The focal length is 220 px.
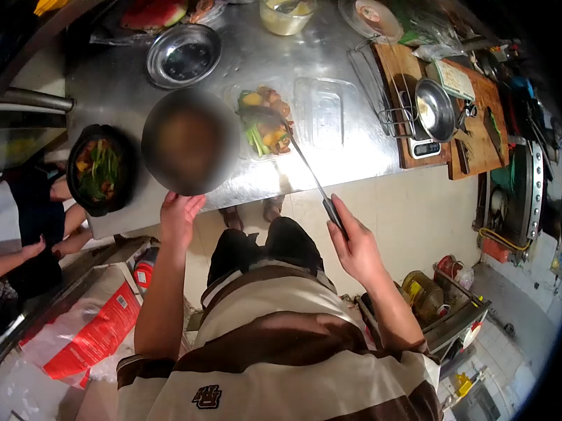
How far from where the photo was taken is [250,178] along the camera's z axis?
45.3 centimetres

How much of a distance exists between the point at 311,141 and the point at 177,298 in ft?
1.38

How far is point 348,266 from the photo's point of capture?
31.9 cm

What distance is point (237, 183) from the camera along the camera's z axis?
448mm

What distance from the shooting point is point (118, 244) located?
111.5 centimetres

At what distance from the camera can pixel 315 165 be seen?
1.544ft

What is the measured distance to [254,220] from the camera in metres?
1.31

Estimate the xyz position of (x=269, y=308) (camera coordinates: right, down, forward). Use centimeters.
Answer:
(-1.3, 13.9, 28.5)

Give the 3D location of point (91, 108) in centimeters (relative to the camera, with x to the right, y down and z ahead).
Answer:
(-46.7, -27.6, 34.2)

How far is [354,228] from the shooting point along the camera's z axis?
12.44 inches

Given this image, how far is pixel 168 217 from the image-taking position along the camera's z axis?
1.210 feet

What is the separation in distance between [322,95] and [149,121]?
0.38 m

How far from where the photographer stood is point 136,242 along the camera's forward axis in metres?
1.10

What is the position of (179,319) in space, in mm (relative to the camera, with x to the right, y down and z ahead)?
(-183, 205, 331)

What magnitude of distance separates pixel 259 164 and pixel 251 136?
68mm

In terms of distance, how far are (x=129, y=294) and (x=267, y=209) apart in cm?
88.8
